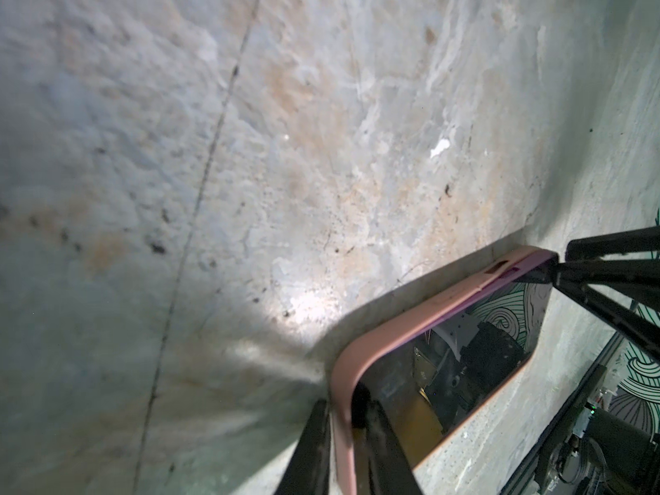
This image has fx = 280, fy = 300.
<question>Work out how far pixel (405, 235) is from the camera's viewpoint. Report lengths in mm. Roughly is fine.</question>
<answer>Depth: 102 mm.</answer>
<question>How far does the camera sit from the pink phone case at (383, 338), in mm? Roughly is fine.</question>
<answer>I'd estimate 92 mm.</answer>
<question>Distance of pixel (549, 94) from the lens, in mm? Roughly is fine.</question>
<answer>The depth is 139 mm.</answer>
<question>depth of pixel (507, 130)
Report lengths in mm. Roughly is fine.</question>
<answer>Roughly 125 mm.</answer>
<question>Camera-to-pixel (643, 140) range, in mm? Roughly is fine.</question>
<answer>The depth is 261 mm.</answer>
<question>Tell me the distance between pixel (405, 235) and the pink phone case at (383, 338). Report lengths in mm. Roughly is fine.</question>
<answer>Close to 35 mm.</answer>
